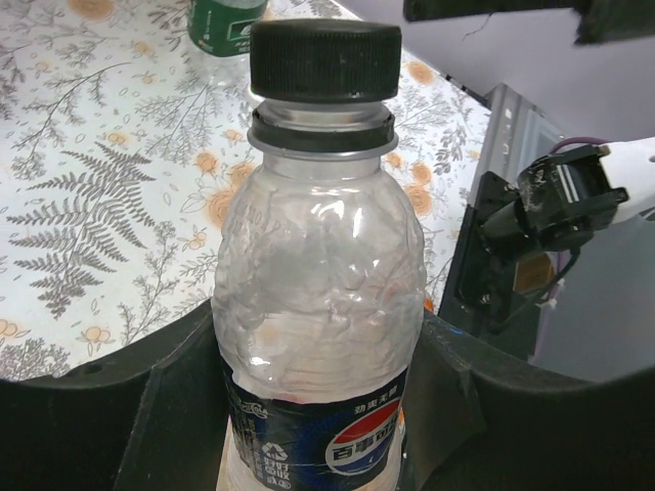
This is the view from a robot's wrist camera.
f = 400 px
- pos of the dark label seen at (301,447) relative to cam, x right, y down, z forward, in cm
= -0.4, 4.7, 9.4
